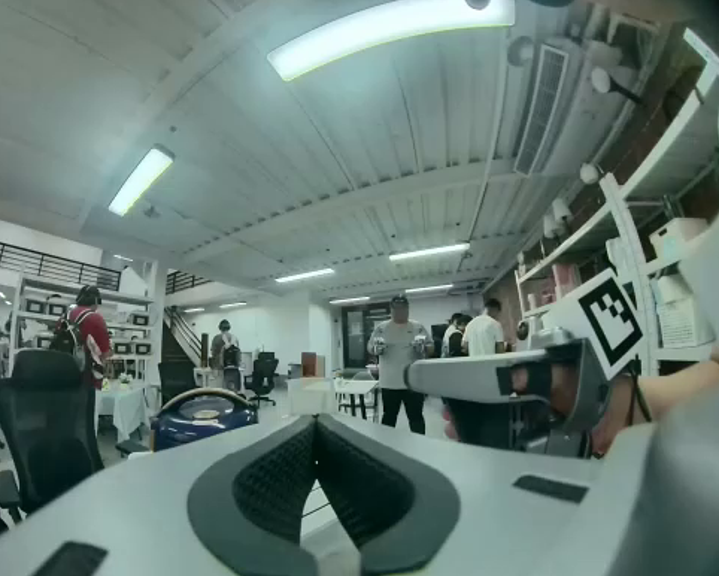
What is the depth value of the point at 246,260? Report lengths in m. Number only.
4.06
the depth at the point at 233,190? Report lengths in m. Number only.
2.17
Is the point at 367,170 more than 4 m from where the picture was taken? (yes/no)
No
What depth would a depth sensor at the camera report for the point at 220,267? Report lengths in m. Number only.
4.20
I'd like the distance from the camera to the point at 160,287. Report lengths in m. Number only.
2.88
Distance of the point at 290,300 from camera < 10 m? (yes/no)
Yes
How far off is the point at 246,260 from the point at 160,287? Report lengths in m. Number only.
1.70
